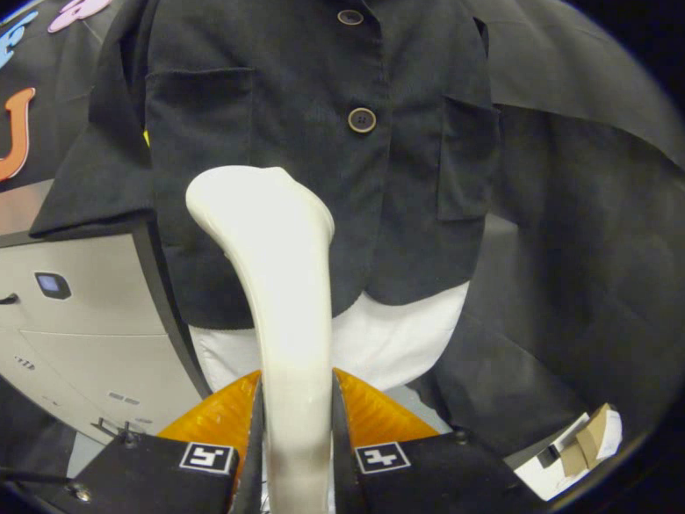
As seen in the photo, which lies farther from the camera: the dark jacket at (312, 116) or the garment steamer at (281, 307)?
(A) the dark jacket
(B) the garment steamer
A
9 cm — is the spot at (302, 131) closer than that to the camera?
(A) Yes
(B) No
B
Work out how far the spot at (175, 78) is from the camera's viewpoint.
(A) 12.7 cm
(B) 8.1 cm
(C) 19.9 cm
A
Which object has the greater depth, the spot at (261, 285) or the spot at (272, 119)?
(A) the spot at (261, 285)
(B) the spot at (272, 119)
B
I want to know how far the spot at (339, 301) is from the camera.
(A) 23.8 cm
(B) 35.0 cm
A
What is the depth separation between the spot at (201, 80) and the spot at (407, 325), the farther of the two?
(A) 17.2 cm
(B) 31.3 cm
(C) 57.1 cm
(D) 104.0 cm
A
